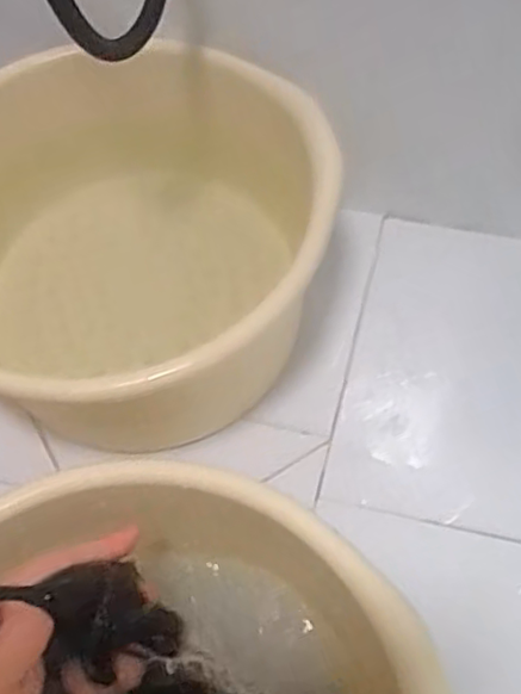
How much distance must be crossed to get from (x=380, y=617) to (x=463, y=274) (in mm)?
418

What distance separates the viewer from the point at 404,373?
695 millimetres

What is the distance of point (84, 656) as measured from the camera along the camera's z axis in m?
0.39

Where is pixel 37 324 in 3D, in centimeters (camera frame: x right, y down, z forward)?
(-19.4, -1.9, 67.4)

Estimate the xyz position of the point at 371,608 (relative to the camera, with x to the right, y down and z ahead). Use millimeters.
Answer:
(61, 144, 407)

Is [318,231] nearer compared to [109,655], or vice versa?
[109,655]

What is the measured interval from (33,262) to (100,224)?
67mm

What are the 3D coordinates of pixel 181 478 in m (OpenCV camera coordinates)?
(-0.047, 0.080, 0.458)

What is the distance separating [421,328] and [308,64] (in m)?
0.26

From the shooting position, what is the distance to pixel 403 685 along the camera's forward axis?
392 millimetres

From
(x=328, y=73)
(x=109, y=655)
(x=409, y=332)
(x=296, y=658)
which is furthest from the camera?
(x=409, y=332)

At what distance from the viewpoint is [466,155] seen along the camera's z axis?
689 millimetres

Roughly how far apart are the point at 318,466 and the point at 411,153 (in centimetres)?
30.1

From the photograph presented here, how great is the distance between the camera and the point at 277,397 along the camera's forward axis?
0.67m

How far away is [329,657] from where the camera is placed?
0.52m

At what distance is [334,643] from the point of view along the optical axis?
518 millimetres

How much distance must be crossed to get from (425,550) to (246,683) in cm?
17.8

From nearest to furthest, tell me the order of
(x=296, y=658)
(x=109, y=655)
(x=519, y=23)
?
(x=109, y=655), (x=296, y=658), (x=519, y=23)

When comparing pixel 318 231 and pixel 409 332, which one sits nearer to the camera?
pixel 318 231

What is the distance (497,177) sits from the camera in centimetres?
69.7

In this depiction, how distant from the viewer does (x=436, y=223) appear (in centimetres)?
75.0

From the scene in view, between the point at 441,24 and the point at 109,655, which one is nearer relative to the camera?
the point at 109,655

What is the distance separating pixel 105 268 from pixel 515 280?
389 millimetres
